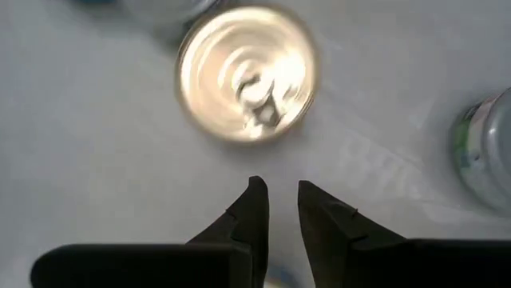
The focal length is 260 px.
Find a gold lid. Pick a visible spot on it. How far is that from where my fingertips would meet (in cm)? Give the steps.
Where the fingertips would meet: pixel (283, 190), depth ~ 10.9 cm
Gold lid: pixel (247, 74), depth ~ 15.3 cm
Forward = object depth - fingertip depth = 15.3 - 10.9 = 4.4 cm
Right of the fingertips ~ -1.7 cm
Down from the fingertips ~ -6.1 cm
Straight-line distance = sqrt(forward**2 + right**2 + down**2) = sqrt(4.4**2 + (-1.7)**2 + (-6.1)**2) = 7.7 cm
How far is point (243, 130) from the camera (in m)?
0.151
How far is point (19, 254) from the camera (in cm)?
19.6
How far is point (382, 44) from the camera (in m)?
0.195
